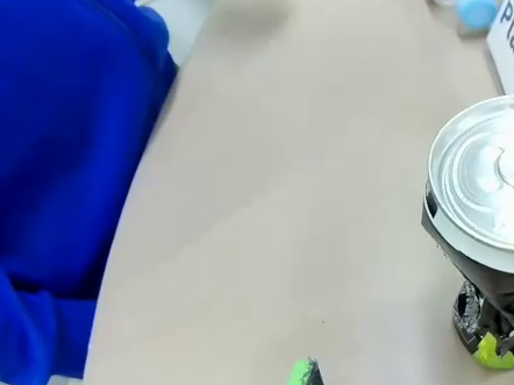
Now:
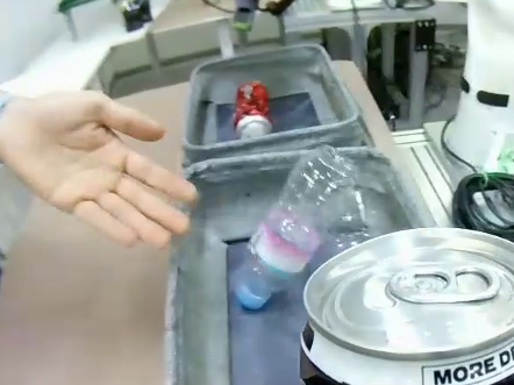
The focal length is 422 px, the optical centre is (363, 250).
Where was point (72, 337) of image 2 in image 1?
[326, 100]
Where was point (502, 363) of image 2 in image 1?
moved
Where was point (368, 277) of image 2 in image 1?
moved
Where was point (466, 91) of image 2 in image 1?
out of view
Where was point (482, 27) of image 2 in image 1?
out of view
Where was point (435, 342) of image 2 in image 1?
moved
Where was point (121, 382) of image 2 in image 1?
[421, 149]
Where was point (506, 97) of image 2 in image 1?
out of view
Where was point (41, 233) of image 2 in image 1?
[251, 8]
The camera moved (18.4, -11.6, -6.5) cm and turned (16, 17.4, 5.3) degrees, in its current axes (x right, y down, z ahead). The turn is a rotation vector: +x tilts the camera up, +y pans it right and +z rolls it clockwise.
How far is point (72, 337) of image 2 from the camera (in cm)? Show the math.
Same point in image 1: (326, 100)
Lens distortion: too large to triangulate
Depth ≈ 37.5 cm
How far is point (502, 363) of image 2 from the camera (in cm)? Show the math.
Same point in image 1: it moved, so can't triangulate
Depth ≈ 9.1 cm
